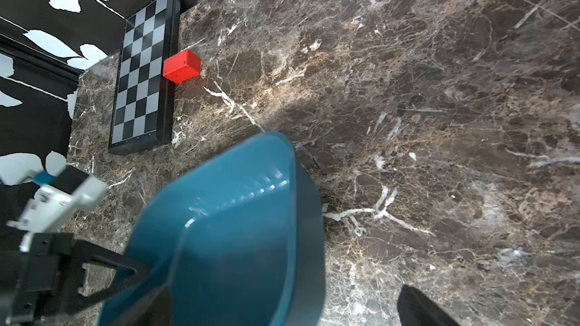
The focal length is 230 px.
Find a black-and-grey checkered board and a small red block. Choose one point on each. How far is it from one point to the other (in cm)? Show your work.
Black-and-grey checkered board: pixel (140, 73), depth ≈ 42.4 cm
Small red block: pixel (181, 65), depth ≈ 37.4 cm
Gap in the image plane ≈ 9.8 cm
Depth gap = 42.4 − 37.4 = 5.0 cm
Distance = √(gap in the image plane² + depth gap²) = √(9.8² + 5.0²) = 11.0 cm
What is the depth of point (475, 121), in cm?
20.9
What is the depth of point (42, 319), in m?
0.191
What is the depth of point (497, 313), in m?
0.181
